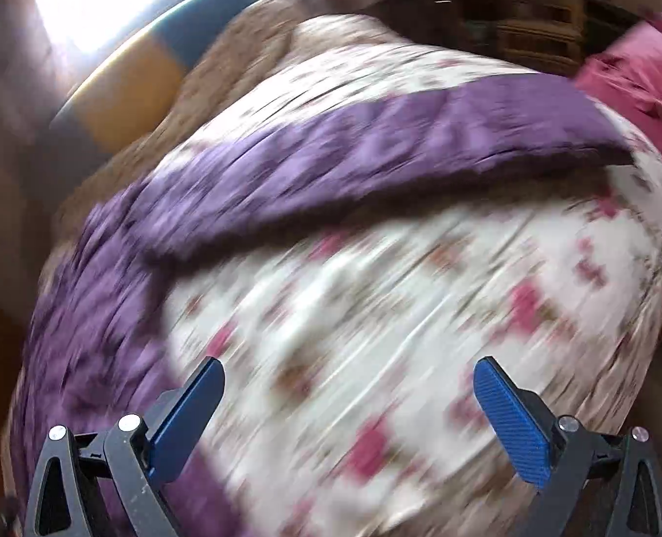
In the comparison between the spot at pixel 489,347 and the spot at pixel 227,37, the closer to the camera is the spot at pixel 489,347.
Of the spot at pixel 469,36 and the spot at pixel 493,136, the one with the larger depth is the spot at pixel 469,36.
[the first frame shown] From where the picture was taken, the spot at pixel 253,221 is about 228 millimeters away.
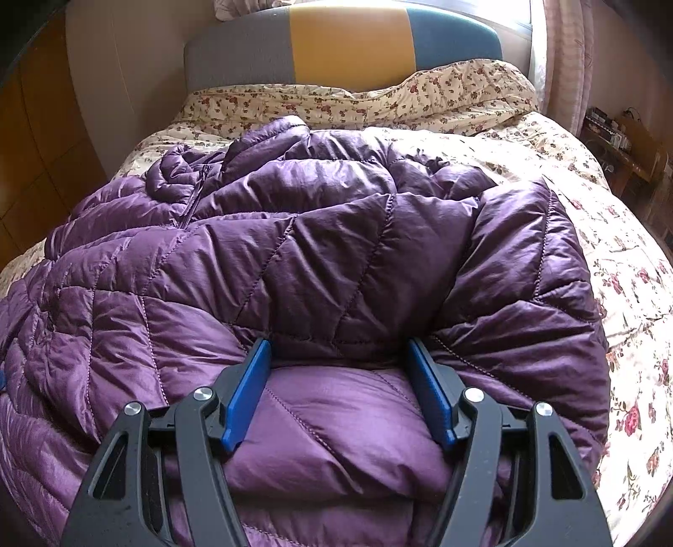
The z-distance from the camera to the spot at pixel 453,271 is 112 millimeters.
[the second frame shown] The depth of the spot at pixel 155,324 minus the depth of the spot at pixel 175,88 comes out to -643 millimeters.
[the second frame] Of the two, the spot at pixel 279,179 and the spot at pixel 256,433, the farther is the spot at pixel 279,179.
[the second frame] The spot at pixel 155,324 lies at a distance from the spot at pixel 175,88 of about 1263 millimeters.
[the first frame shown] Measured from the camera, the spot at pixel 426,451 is 108 millimeters away.
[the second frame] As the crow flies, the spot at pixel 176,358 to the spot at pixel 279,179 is 126 millimeters.
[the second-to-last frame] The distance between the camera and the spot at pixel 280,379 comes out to 158 millimeters.
